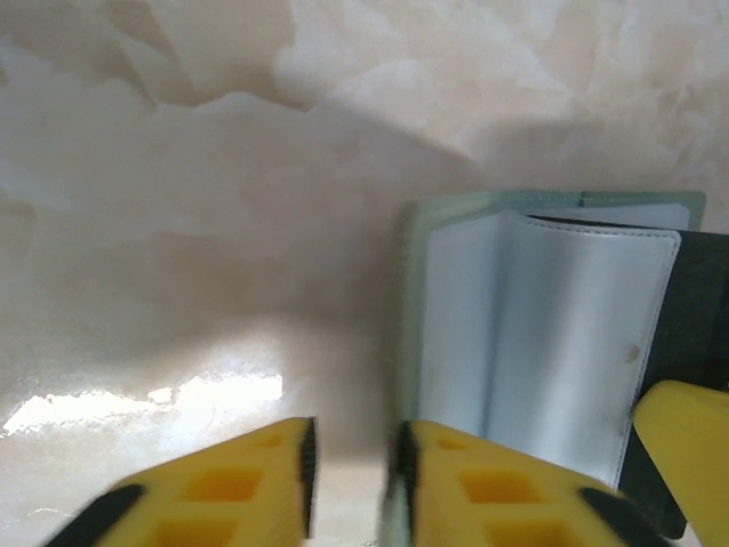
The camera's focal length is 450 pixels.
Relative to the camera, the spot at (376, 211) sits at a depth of 12 cm.
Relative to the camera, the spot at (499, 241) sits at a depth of 12 cm.
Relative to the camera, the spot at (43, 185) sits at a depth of 9 cm.
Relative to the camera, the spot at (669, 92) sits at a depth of 16 cm.
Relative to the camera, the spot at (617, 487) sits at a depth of 13 cm.
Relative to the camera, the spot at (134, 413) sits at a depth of 11 cm.
